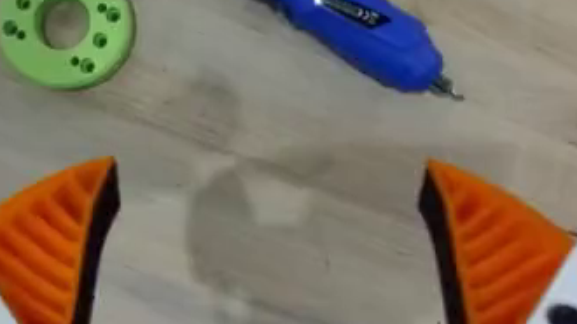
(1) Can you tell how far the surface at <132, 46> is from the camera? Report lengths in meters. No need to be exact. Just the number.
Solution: 0.43
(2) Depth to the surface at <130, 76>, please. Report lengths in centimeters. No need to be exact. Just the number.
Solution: 44
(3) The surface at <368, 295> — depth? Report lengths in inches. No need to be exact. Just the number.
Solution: 18
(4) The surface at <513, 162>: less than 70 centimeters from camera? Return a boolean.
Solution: True
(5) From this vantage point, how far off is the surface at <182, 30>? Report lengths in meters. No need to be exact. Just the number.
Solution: 0.44
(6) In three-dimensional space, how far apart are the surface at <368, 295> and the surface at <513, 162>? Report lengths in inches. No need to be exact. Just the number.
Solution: 5
